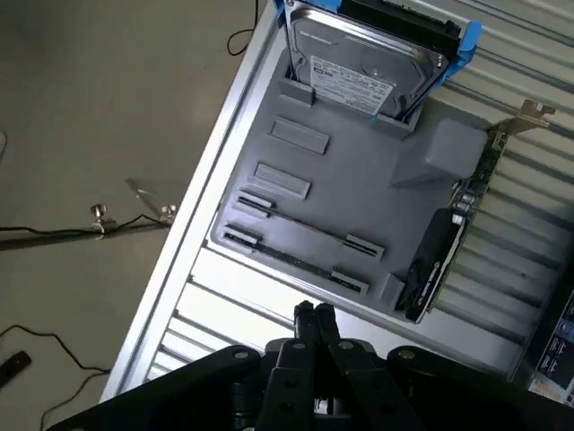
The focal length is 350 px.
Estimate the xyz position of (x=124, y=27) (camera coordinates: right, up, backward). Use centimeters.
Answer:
(-59.1, 70.0, -127.2)

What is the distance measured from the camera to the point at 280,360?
3.97 inches

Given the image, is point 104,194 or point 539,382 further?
point 104,194

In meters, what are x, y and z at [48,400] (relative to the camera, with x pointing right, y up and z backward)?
(-0.896, -0.680, -1.317)

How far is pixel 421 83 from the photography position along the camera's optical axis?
0.220 metres

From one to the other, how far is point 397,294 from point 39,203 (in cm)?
142.9

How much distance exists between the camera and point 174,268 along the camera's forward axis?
36.5 centimetres

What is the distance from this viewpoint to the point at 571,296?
0.317 meters

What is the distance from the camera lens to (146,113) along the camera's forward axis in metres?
1.259

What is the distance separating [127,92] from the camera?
1.267 m

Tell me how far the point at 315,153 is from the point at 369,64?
0.124 metres

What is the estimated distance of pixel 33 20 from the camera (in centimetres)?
130.6

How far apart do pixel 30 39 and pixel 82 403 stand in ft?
4.515

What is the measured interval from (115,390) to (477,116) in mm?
457

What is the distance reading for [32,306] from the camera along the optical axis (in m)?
1.323

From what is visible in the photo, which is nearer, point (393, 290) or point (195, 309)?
point (393, 290)

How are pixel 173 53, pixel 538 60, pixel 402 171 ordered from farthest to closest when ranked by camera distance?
pixel 173 53, pixel 538 60, pixel 402 171

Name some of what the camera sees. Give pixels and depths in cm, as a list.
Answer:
- slatted bench (224, 310): 35.8 cm
- ram (291, 260): 33.8 cm
- expansion card (448, 243): 26.2 cm
- gray holder (359, 193): 33.6 cm
- hard drive (368, 64): 22.3 cm
